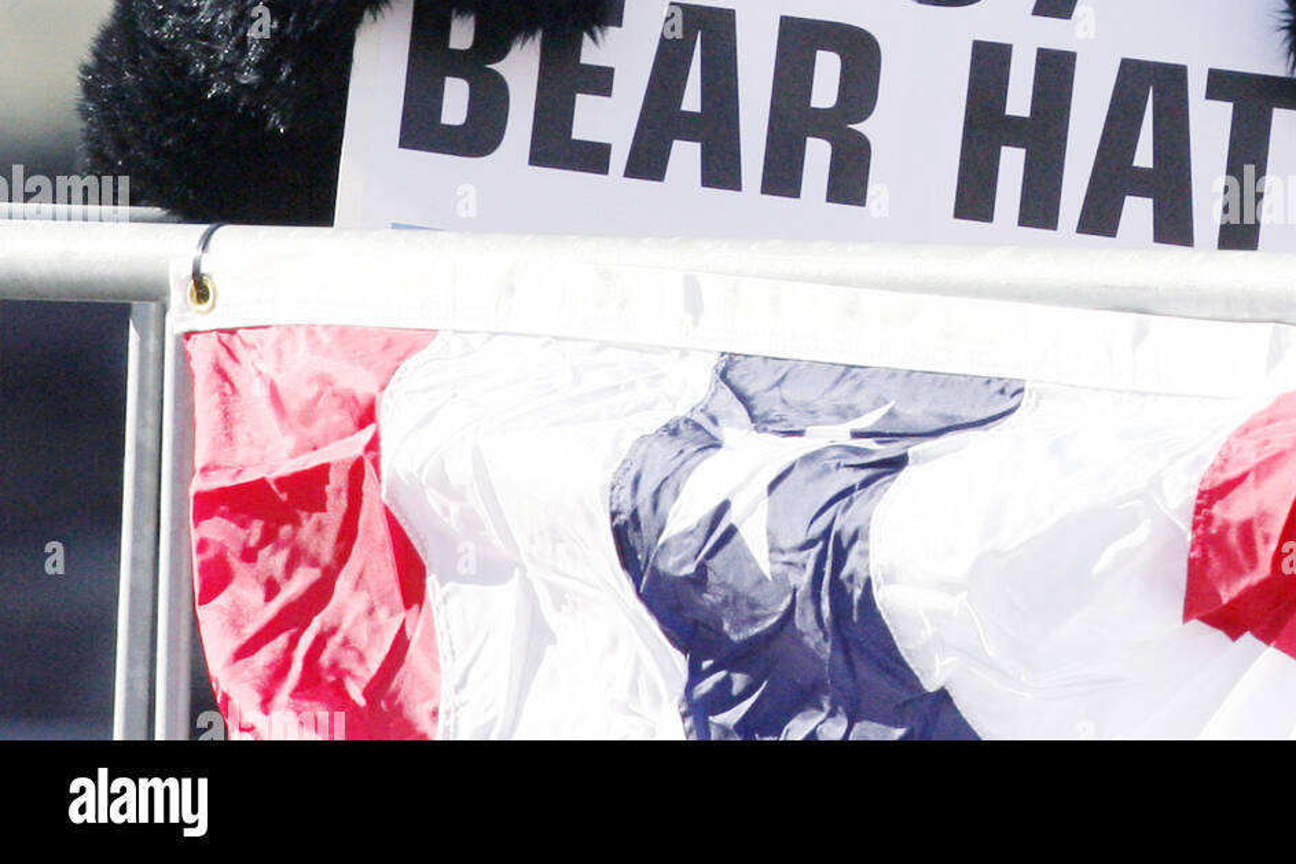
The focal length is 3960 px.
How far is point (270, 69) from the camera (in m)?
2.128
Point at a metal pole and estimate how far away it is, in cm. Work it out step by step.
Location: (138, 522)
Opposite edges: (131, 736), (146, 301)
Apparent size = √((146 - 131)² + (736 - 301)²) = 435 px
True size ≈ 22.7 cm
Distance = focal length × true size / apparent size = 3960 × 22.7 / 435 = 206.6 cm
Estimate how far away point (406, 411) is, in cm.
197.5
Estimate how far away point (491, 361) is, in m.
1.972
